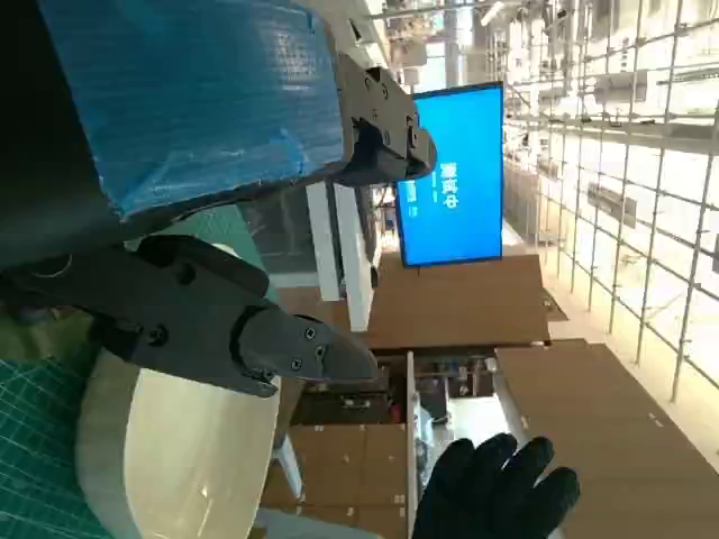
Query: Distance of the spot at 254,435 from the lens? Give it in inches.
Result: Roughly 17.4 in.
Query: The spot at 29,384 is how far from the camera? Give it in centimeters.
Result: Roughly 23.6 cm.
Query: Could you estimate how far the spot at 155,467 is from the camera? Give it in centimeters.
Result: Roughly 33.7 cm.
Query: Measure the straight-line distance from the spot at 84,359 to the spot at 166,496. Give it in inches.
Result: Roughly 5.6 in.
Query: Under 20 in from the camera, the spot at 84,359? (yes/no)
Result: Yes.
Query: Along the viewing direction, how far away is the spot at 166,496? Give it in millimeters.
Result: Roughly 347 mm.
